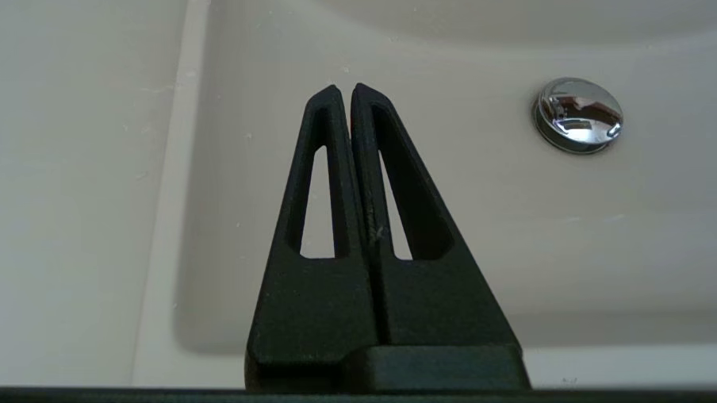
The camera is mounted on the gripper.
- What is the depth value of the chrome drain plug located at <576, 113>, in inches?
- 16.6in
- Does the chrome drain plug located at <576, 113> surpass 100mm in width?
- nope
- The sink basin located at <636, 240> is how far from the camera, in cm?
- 37.5cm
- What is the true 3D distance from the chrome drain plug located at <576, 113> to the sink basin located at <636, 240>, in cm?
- 10.8cm
